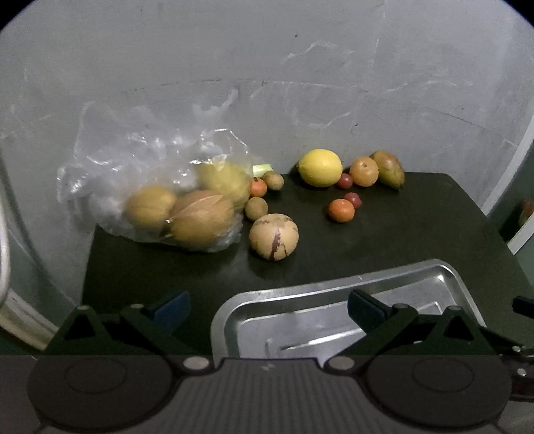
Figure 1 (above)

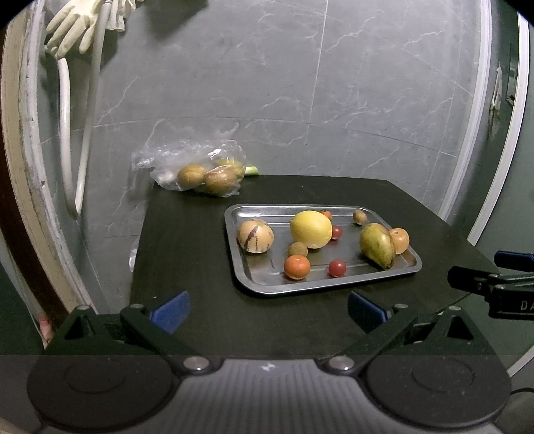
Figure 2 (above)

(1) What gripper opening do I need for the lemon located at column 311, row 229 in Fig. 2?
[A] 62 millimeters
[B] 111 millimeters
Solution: [A]
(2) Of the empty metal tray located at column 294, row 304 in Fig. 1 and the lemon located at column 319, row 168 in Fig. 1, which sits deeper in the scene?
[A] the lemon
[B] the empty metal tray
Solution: [A]
